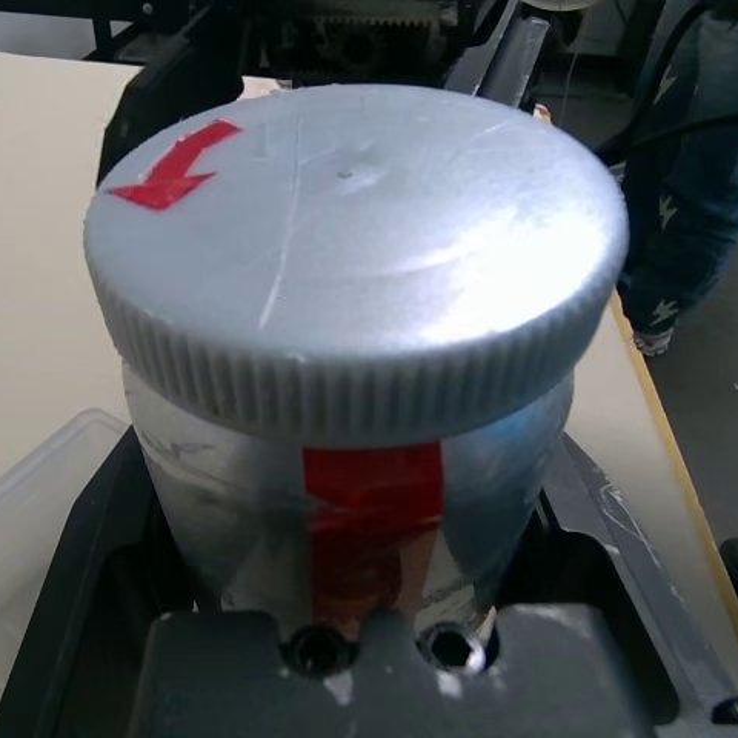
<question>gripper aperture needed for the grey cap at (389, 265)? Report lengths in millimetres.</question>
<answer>approximately 53mm</answer>
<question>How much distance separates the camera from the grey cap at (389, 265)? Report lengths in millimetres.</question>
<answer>approximately 58mm</answer>
